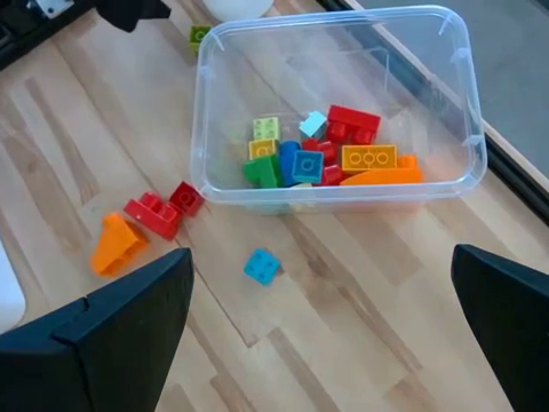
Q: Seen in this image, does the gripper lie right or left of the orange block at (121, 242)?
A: Right
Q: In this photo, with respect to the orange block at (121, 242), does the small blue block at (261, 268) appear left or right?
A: Right
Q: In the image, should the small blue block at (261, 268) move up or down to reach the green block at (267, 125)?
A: Up
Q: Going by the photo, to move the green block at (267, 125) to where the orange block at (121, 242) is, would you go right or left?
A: Left
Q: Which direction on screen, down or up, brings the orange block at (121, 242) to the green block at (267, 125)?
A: Up
